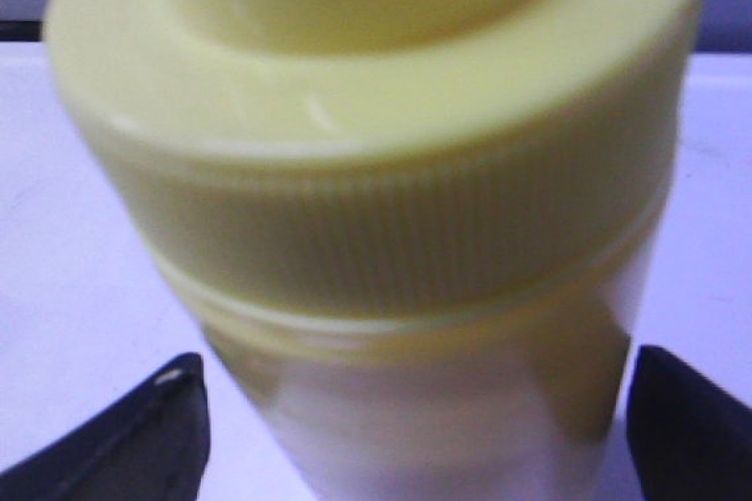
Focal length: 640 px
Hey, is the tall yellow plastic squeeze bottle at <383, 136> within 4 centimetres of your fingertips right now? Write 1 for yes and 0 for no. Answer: 0
